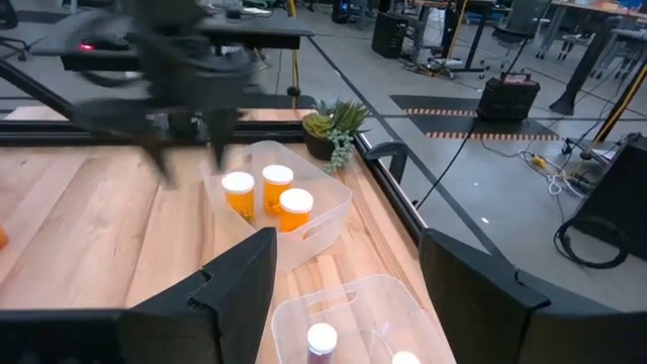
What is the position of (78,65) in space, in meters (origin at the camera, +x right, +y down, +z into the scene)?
(-0.683, -0.334, 0.916)

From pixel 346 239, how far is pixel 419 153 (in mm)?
2179

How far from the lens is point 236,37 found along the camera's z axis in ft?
3.295

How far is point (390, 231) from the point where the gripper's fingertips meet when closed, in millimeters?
429

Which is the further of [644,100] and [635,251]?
[644,100]

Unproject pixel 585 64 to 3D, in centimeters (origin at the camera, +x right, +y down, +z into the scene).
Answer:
(273.7, -123.7, 336.2)

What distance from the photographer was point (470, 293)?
0.077 m

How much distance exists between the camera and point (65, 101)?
0.582 m

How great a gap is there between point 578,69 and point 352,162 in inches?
156.61

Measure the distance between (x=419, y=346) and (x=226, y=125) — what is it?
1.074 ft

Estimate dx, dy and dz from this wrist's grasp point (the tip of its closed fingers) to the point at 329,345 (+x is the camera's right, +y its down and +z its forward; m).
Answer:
(-0.003, 0.125, 0.183)

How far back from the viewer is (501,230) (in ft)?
6.207

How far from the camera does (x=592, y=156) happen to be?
7.691 ft

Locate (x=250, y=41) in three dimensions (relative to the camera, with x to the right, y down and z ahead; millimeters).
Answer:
(-222, -446, 1028)

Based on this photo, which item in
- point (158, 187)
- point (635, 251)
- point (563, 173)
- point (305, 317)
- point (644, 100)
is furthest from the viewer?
point (644, 100)

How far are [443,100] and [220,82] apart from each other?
145.95 inches

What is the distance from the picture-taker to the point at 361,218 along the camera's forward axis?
21.25 inches

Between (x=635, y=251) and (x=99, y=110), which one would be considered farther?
(x=635, y=251)

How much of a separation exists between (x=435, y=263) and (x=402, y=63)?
201.28 inches

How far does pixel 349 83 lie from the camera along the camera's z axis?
12.346 ft

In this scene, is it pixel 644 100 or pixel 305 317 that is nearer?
pixel 305 317

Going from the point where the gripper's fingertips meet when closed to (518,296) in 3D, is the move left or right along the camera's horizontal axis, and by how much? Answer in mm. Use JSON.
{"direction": "right", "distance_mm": 27}

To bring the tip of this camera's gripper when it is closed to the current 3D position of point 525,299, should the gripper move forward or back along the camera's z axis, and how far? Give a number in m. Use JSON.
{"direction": "back", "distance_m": 0.048}

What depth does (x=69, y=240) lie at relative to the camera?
436 mm

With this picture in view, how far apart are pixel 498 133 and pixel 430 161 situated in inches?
42.29

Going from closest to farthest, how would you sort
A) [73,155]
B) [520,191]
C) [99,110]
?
[99,110] → [73,155] → [520,191]

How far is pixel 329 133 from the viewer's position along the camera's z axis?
63.5cm
